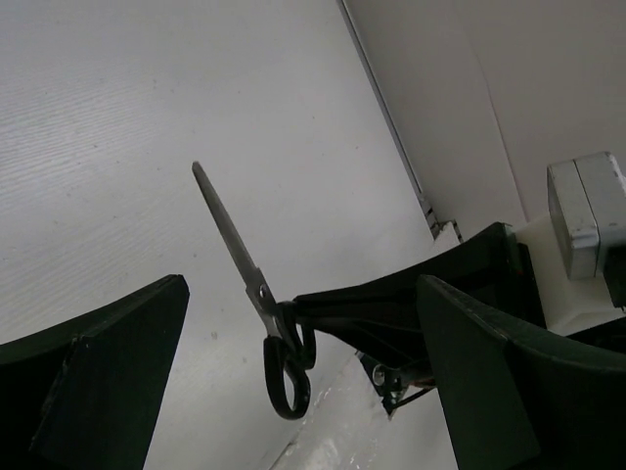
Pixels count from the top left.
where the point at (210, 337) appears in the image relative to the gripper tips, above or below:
below
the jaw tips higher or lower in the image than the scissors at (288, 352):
higher
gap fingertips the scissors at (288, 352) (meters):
0.07
